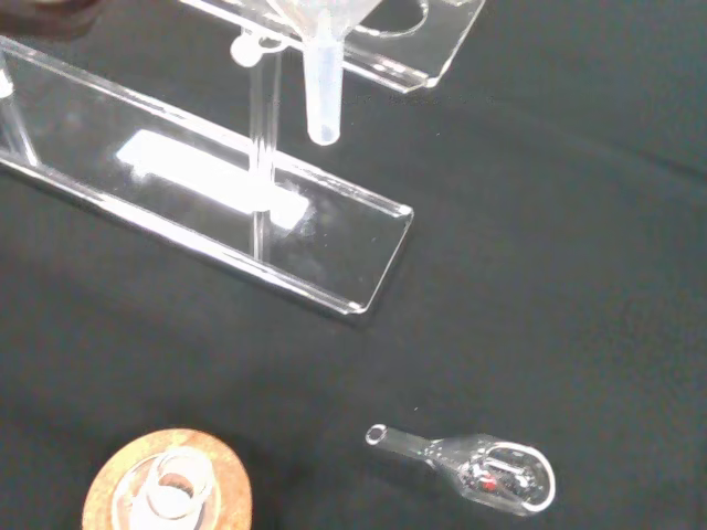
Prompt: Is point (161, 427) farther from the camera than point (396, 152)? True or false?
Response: false

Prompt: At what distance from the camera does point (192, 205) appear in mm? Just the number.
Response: 466

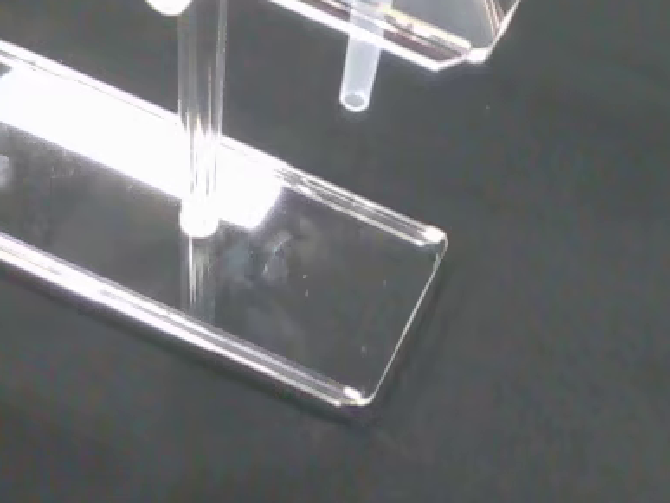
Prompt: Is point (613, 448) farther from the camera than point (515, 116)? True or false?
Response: false

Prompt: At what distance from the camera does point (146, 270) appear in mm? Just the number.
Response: 445

